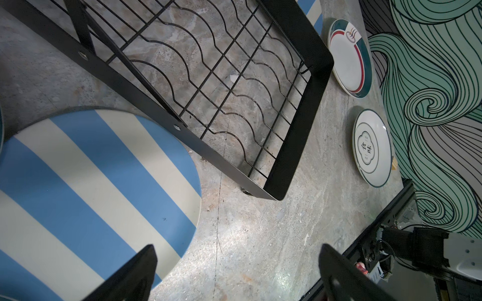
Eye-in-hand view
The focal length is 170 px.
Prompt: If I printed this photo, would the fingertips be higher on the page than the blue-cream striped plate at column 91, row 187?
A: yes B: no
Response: B

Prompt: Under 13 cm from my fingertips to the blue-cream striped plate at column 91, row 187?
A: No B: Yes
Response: A

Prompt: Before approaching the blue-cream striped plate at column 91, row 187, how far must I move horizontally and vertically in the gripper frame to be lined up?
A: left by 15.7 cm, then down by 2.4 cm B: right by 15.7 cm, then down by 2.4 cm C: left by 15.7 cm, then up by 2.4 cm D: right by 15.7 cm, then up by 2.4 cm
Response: A

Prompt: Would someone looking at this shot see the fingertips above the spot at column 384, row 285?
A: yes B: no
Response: A

